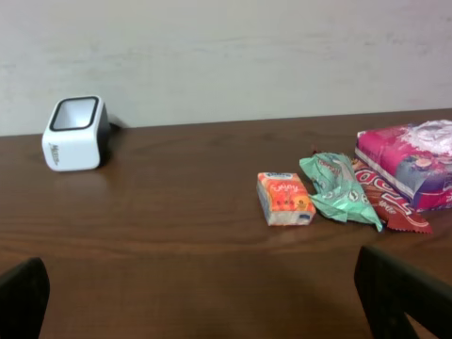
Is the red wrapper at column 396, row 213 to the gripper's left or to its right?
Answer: right
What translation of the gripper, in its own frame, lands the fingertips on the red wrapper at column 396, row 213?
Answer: 0.215 m right, then 0.107 m down, then 0.204 m forward
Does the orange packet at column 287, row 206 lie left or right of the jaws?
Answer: right
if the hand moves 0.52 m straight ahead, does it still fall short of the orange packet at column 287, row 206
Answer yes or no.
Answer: no
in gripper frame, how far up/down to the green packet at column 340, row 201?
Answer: 0.100 m down
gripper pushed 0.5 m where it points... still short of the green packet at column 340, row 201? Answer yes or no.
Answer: no
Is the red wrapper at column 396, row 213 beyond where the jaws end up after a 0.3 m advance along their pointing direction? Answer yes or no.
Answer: no
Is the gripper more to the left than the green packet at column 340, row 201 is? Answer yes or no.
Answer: yes
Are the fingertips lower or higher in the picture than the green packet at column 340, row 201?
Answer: lower
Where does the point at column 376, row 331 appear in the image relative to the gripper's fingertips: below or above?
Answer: below
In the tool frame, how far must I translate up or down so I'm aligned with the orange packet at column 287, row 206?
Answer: 0.108 m down
